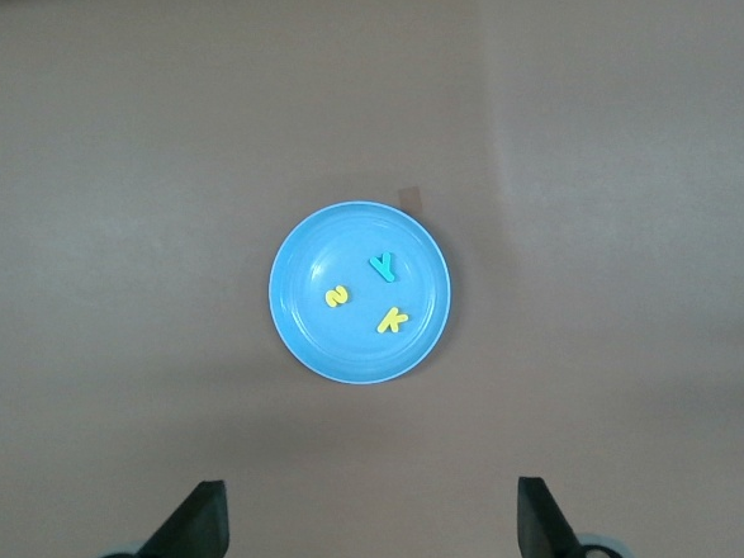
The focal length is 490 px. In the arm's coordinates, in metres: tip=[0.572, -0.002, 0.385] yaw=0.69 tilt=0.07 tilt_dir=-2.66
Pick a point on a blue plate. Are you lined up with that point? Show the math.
Blue plate: at (327, 253)
Going straight down, the gripper lands at: (419, 332)
Gap right in the image ≈ -0.101 m
Gap up in the image ≈ 0.090 m
Image right, in the arm's axes = (cos(yaw), sin(yaw)) = (cos(0.69), sin(0.69)) = (0.771, 0.637)
Image up, in the arm's axes = (-sin(yaw), cos(yaw)) = (-0.637, 0.771)
Move = gap right × image right + gap up × image up = -0.101 × (0.771, 0.637) + 0.090 × (-0.637, 0.771) = (-0.135, 0.005) m
Goal = tip + move = (0.572, -0.002) + (-0.135, 0.005) = (0.437, 0.003) m
Length of the move = √((-0.135)² + 0.005²) = 0.135 m
Lined up (within 0.02 m)? 0.135 ≥ 0.02, so no
